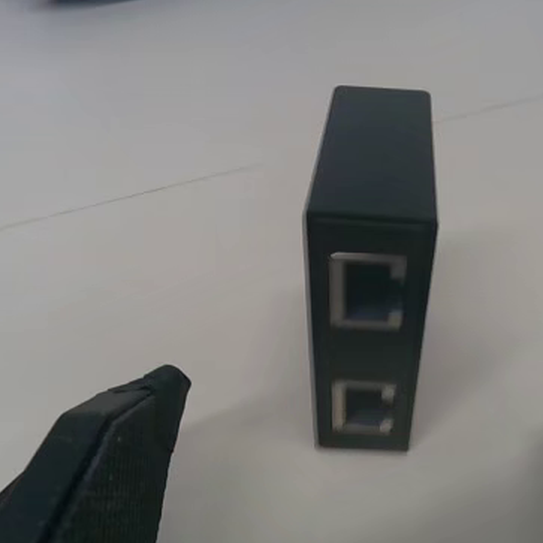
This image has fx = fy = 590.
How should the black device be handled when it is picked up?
It should be grasped gently by its two broad sides, keeping the fingers clear of the sockets.
how long is the small black box seen at [371, 174]
Answer in cm.
About 7.1 cm
How far is the small black box seen at [371, 174] from me, looking through this camera? Answer in cm.
About 9.2 cm
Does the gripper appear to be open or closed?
It appears open.
Does the small black box seen at [371, 174] stretch wider than 0.8 cm? True or false?
True
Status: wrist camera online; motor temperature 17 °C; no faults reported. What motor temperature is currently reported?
17 °C
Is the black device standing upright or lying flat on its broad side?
The black device is standing upright on a narrow side.
